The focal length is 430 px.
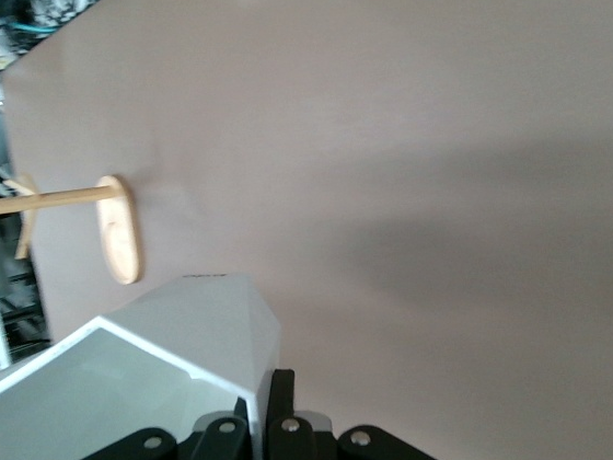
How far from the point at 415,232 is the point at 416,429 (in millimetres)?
213

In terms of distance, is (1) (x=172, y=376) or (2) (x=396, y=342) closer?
(1) (x=172, y=376)

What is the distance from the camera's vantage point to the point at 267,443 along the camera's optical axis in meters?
0.11

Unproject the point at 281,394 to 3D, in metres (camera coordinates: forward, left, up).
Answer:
(0.137, 0.008, -0.054)

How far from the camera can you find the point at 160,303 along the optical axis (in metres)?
0.17

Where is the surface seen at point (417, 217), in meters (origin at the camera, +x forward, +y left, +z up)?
(0.399, -0.104, 0.012)

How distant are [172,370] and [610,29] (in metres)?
0.33

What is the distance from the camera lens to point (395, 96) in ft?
1.28

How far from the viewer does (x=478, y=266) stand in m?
0.37

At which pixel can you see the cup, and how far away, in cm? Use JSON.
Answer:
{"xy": [136, 394], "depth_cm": 16.7}

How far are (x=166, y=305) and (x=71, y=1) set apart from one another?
34.26 inches

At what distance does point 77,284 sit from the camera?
3.663 ft

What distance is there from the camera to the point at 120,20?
2.263ft

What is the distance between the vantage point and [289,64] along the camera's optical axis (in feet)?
1.53

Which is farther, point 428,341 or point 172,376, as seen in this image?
point 428,341

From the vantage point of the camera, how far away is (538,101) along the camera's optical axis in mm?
315

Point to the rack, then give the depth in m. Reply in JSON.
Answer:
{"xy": [114, 227], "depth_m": 0.833}

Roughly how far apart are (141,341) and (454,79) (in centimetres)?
32.1

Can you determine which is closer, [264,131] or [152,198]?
[264,131]
